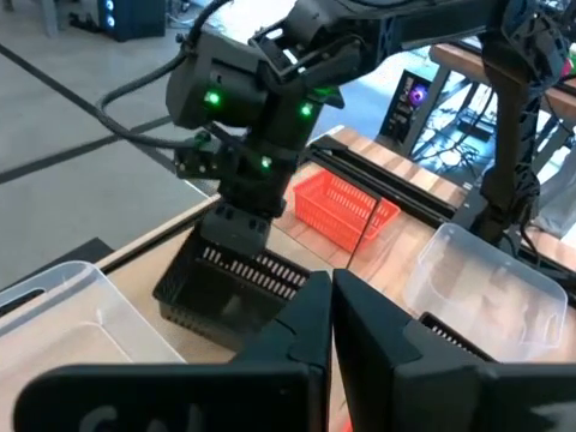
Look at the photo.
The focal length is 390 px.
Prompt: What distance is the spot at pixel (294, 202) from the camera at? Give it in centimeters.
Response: 69.7 centimeters

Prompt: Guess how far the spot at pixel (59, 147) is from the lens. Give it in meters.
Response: 2.014 meters

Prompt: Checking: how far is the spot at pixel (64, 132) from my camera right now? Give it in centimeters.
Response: 211.7 centimeters

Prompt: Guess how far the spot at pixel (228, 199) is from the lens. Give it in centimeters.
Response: 36.4 centimeters

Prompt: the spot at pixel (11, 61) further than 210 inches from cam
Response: No

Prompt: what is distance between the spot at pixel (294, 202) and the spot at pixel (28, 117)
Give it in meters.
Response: 2.121 meters

